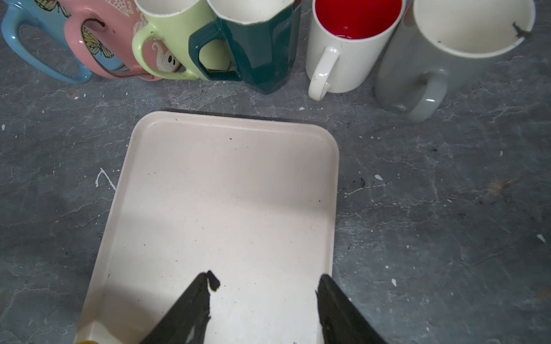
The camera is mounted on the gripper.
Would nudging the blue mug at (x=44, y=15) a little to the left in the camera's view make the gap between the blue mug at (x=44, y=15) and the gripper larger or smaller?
Larger
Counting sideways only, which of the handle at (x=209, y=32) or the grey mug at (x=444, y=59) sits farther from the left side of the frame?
The grey mug
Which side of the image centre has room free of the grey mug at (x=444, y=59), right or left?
Left
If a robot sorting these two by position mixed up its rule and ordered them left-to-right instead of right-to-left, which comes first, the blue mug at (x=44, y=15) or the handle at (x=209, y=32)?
The blue mug
